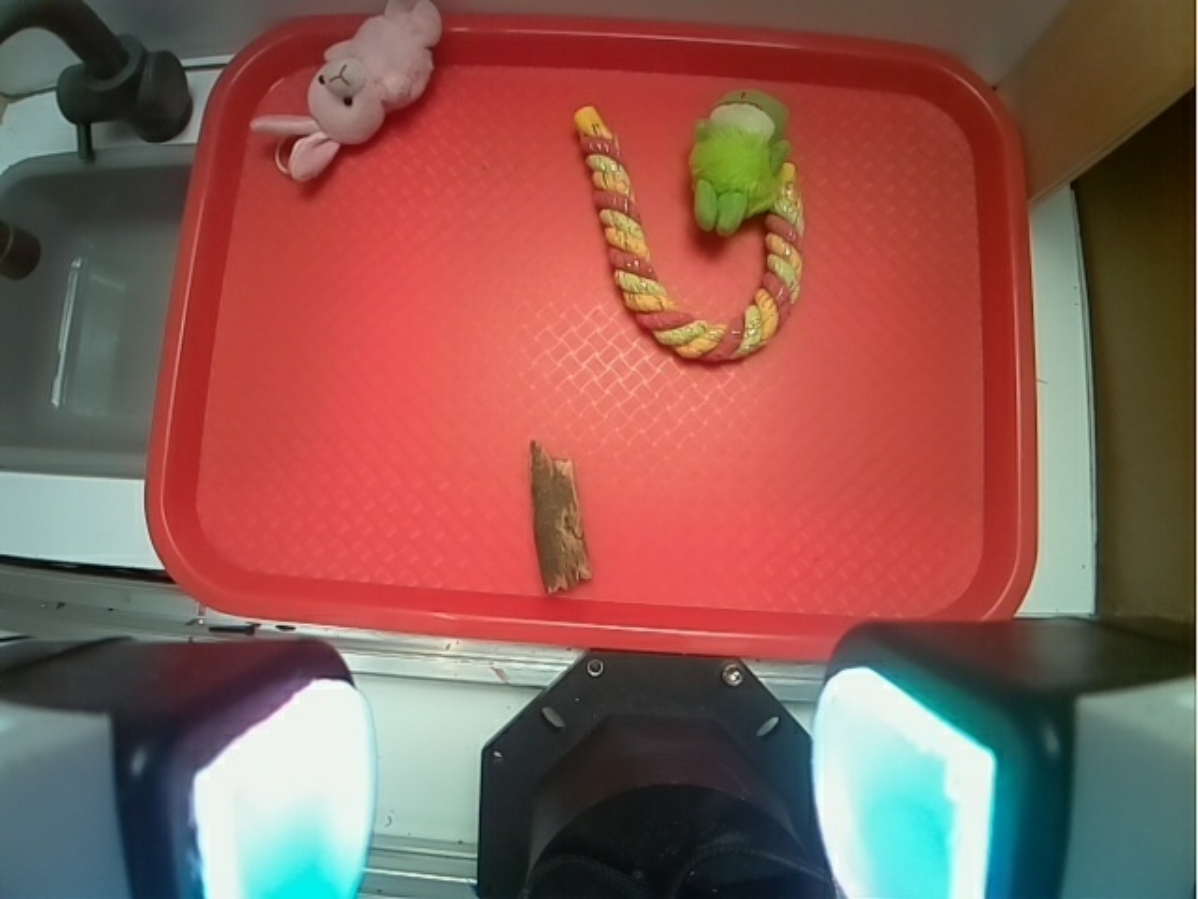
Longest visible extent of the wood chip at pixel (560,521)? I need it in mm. Roughly 61mm.
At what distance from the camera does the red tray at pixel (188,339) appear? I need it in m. Estimated at 0.291m.
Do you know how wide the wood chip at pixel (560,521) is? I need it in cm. About 2.0cm across.
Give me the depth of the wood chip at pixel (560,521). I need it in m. About 0.271m.
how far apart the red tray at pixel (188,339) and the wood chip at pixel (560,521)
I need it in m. Best guess: 0.201m.
